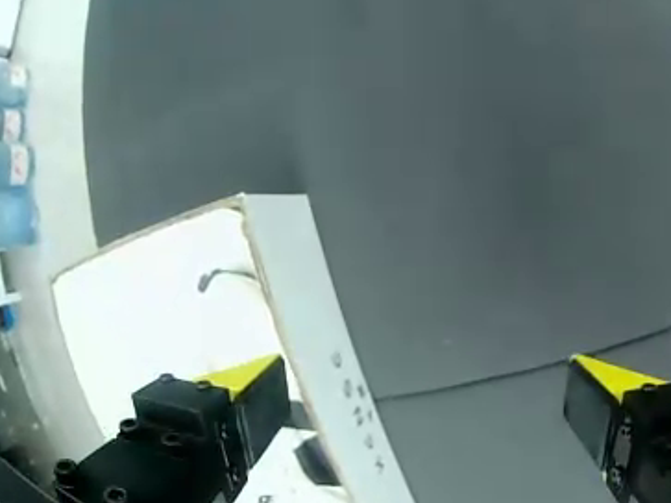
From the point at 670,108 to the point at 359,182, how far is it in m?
0.279

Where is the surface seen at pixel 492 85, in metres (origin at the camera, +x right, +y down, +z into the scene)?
(0.120, -0.131, 0.270)

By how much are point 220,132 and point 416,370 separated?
283mm

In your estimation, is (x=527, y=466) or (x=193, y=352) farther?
(x=193, y=352)

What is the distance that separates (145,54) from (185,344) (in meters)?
0.326

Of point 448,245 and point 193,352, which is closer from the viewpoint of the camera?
point 448,245

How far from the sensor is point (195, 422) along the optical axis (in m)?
0.076

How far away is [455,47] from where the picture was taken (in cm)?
27.5

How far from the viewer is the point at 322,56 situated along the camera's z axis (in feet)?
1.026

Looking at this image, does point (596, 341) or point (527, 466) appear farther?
point (527, 466)

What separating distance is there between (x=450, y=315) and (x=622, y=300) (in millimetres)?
148

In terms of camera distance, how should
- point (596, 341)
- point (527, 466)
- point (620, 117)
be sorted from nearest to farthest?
point (620, 117) < point (596, 341) < point (527, 466)

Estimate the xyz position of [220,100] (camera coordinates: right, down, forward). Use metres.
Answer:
(-0.118, -0.141, 0.352)

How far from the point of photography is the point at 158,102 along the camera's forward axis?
380 millimetres

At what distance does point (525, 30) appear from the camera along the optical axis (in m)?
0.253

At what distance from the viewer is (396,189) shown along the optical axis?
30.7 centimetres

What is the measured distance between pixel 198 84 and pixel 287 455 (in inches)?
13.57

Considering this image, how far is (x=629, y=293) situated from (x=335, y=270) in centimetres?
25.2

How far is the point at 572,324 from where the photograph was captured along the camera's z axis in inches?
10.80

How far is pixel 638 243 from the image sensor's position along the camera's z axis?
24.7 cm

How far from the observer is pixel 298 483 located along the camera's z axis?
0.860 feet

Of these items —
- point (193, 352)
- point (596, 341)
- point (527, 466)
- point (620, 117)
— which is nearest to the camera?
point (620, 117)

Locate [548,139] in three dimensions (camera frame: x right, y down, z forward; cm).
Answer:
(16.3, -8.7, 26.2)
